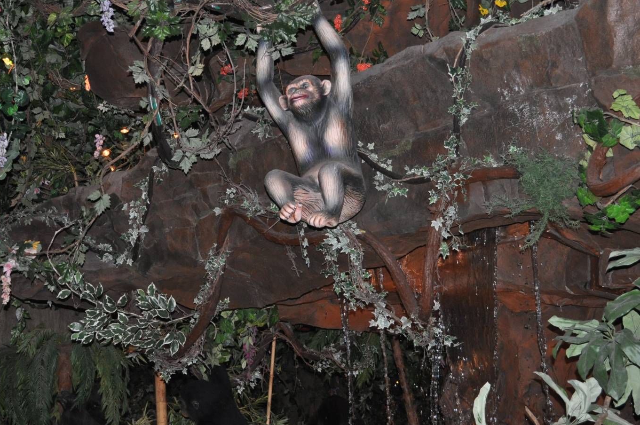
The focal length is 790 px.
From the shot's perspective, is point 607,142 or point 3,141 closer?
point 607,142

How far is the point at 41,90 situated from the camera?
15.2ft

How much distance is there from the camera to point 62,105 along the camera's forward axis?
483 centimetres

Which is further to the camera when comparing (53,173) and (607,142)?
(53,173)

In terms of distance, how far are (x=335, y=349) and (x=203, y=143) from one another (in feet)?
8.21

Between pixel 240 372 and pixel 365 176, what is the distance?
2.39 metres

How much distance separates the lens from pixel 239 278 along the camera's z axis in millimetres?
4461

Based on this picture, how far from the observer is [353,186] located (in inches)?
137

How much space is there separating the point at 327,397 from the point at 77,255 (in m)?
3.75

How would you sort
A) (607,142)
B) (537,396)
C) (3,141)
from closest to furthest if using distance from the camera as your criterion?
(607,142) → (3,141) → (537,396)

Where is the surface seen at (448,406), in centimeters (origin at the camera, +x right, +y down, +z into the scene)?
(82, 124, 501)

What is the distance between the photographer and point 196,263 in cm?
440

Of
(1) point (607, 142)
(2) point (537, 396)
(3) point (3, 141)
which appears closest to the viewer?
(1) point (607, 142)

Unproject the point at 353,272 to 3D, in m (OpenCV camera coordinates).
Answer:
(0.17, 0.30, 3.88)

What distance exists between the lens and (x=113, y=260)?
4.48 meters

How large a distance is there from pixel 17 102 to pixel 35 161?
39.1 inches

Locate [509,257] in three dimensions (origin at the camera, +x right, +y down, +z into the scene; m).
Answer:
(1.08, 0.26, 4.52)

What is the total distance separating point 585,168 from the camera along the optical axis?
10.8 feet

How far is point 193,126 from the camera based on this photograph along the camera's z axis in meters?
4.59

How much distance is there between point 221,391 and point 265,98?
7.38 ft

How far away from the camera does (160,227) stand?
4480 mm

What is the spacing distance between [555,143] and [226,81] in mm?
1838

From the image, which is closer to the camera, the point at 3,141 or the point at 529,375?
the point at 3,141
